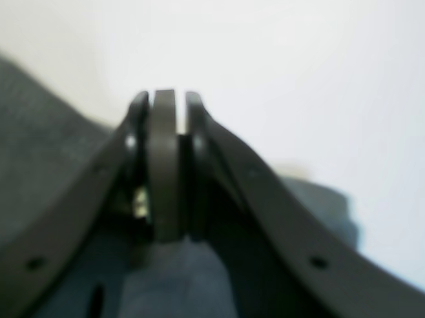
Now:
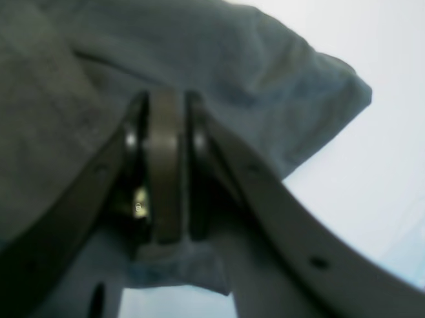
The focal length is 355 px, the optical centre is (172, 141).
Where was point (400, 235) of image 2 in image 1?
out of view
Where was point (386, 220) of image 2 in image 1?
hidden
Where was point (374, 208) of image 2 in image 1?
hidden
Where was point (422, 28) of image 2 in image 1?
out of view
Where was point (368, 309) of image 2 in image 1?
on the gripper
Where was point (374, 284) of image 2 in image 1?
on the gripper
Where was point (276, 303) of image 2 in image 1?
on the gripper
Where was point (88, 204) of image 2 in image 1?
on the gripper
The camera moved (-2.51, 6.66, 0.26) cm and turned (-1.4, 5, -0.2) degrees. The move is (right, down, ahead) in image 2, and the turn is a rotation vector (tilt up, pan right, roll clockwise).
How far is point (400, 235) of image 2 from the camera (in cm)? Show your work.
Same point in image 1: out of view, so can't triangulate
Estimated depth ~ 36.0 cm
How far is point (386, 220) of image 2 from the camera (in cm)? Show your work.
Same point in image 1: hidden, so can't triangulate
Estimated depth ~ 33.3 cm
